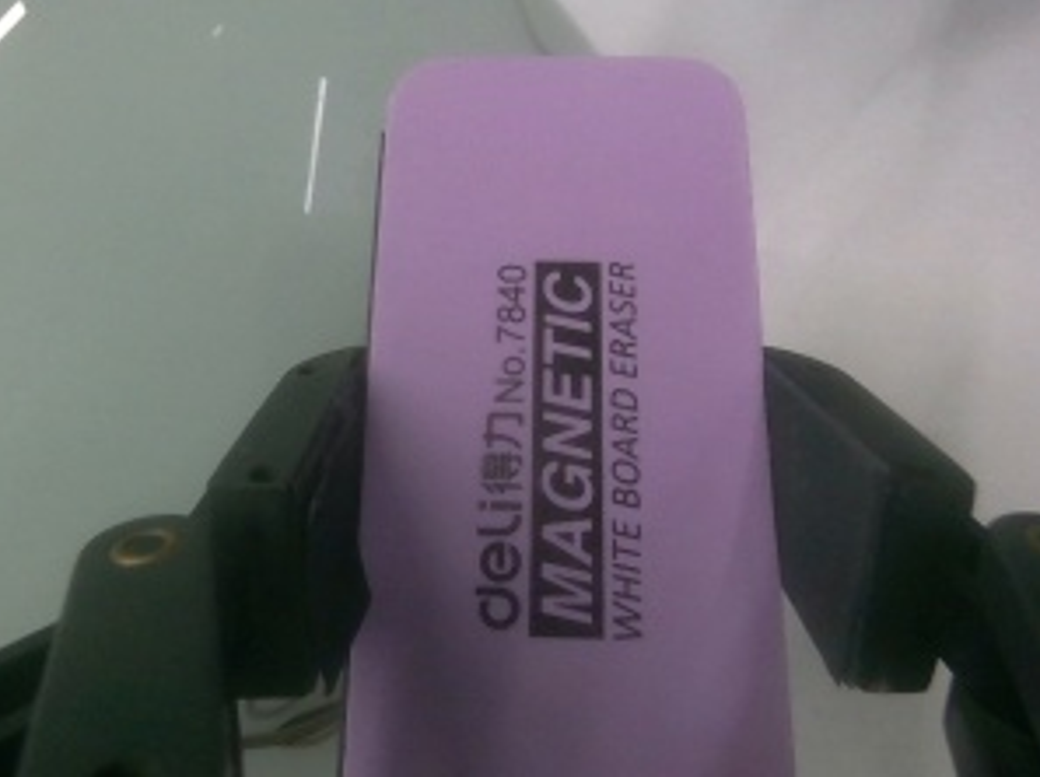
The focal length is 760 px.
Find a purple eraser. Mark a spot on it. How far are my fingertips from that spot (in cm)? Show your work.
Where the fingertips would meet: at (548, 407), depth ≈ 11.4 cm
Purple eraser: at (569, 656), depth ≈ 7.7 cm
Forward = object depth - fingertip depth = 7.7 - 11.4 = -3.7 cm
Right of the fingertips ≈ -0.1 cm
Down from the fingertips ≈ 2.3 cm
Total distance = √(forward² + right² + down²) = √((-3.7)² + (-0.1)² + 2.3²) = 4.4 cm
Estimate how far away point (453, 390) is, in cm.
8.4
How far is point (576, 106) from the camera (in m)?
0.091
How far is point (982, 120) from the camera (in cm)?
23.3
